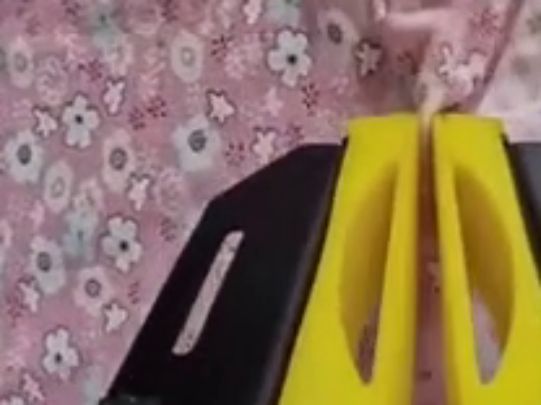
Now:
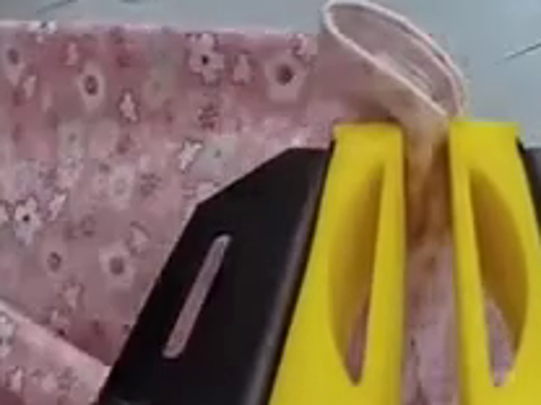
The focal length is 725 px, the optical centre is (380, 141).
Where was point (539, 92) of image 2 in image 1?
out of view
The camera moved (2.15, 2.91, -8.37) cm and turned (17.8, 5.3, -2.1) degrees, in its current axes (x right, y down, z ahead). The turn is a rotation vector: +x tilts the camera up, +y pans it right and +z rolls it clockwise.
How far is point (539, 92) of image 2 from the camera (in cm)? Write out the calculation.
Match in image 1: out of view, so can't triangulate
Depth by eye ≈ 27.8 cm
